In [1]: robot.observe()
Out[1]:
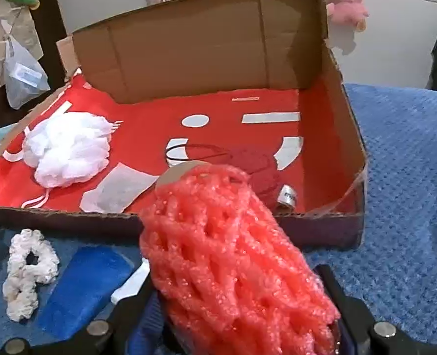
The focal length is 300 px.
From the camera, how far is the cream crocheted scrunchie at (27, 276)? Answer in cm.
18.4

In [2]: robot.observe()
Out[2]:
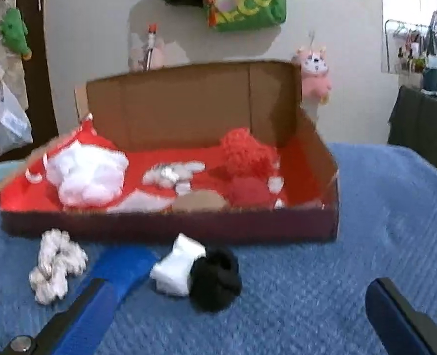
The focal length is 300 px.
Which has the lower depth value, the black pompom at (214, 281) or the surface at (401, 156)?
black pompom at (214, 281)

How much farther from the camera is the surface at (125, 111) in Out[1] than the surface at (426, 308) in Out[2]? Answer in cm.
26.5

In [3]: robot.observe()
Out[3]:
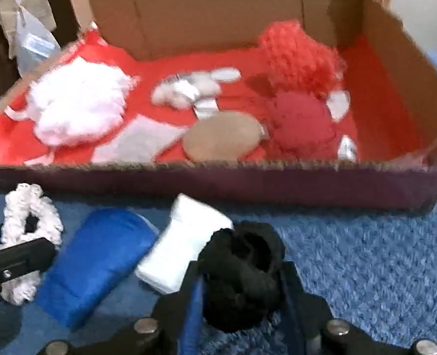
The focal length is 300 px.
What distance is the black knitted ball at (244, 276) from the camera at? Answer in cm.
10.3

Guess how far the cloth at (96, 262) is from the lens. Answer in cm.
14.8

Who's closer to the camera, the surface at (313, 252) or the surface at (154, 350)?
surface at (154, 350)

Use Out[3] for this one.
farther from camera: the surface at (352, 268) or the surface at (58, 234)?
surface at (58, 234)

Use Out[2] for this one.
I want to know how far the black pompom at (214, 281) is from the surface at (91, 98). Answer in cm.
41.8

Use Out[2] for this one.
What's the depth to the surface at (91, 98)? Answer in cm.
48.0

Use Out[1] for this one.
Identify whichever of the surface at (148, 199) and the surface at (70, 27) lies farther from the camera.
surface at (70, 27)

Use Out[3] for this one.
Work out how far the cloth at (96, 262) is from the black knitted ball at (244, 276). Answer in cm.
8.8

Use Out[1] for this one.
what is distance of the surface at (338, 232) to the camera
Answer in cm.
16.4

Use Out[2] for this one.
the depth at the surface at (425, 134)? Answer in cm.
92.5

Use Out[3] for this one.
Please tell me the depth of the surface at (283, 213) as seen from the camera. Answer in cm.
15.8

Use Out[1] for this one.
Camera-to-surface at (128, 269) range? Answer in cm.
19.4

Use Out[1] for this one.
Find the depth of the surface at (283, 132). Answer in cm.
30.2

